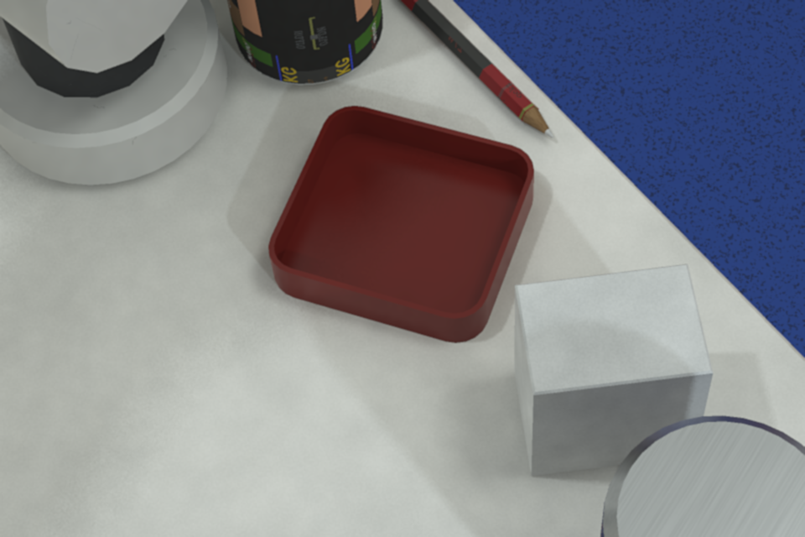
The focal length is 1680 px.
distance from the tray at (403, 223) to the spot at (382, 7) = 4.7 inches
direct distance the spot at (596, 358)–the spot at (390, 329) = 4.5 inches
sensor-to-tray at (403, 223) distance = 27.2 inches
